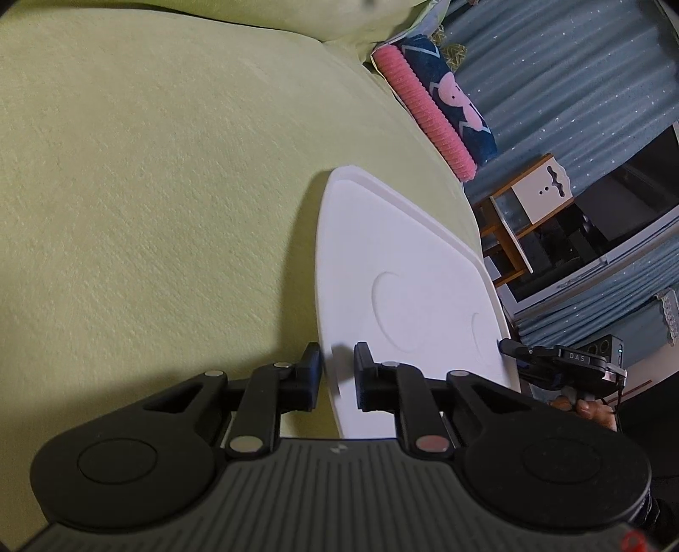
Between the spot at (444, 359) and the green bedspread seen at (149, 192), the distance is 21.9 centimetres.
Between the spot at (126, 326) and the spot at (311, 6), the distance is 46.7 centimetres.
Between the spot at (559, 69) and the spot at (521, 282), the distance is 164.1 centimetres.
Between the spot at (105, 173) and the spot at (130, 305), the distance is 6.1 centimetres.
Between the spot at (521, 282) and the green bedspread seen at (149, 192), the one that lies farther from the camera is the spot at (521, 282).
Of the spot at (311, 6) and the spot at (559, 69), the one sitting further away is the spot at (559, 69).
